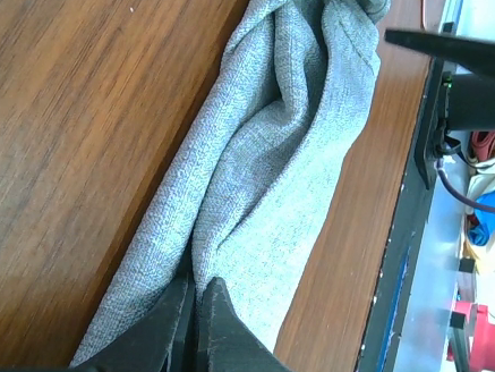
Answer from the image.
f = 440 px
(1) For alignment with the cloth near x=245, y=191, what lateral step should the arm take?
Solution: Right 15 mm
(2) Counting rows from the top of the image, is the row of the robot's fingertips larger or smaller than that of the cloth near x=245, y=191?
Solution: Larger
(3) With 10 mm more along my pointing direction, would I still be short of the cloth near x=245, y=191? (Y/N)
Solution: Y
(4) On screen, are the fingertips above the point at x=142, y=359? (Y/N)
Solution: Y
